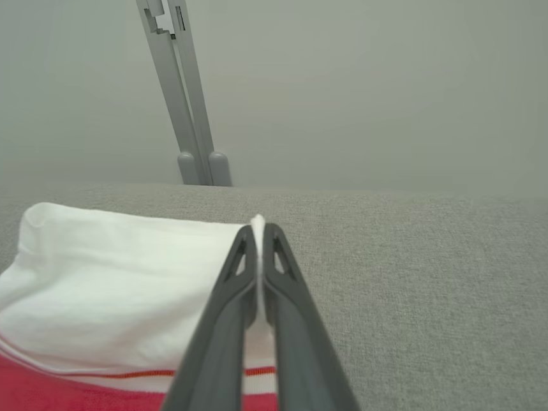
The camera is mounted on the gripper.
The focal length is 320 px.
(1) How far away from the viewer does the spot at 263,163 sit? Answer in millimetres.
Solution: 652mm
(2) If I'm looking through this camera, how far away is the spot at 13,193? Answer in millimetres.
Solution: 356mm
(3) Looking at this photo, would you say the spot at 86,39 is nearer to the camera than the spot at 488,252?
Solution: no
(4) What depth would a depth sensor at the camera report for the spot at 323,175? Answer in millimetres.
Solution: 653mm
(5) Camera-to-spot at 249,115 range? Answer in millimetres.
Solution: 588mm
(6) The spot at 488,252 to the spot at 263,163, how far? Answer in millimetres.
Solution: 455mm
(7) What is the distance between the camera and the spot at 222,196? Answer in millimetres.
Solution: 336mm
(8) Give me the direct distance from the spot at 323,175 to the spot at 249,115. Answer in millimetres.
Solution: 193mm
